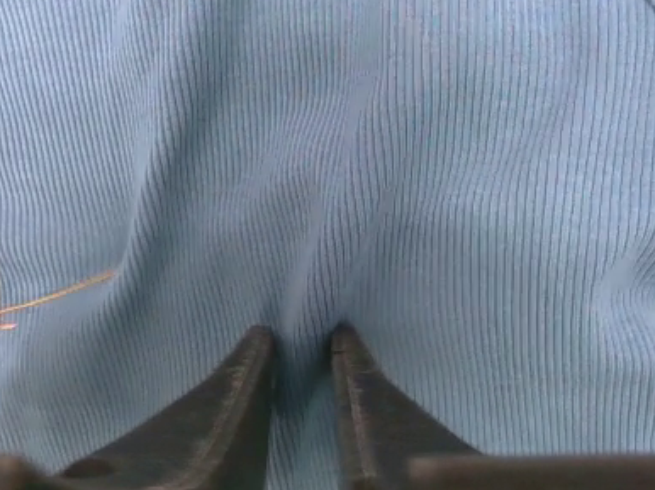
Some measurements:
Prompt: What distance lies between the ribbed fabric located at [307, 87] and the tips of the gripper, in centimetres? Return JSON.
Response: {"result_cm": 5.6}

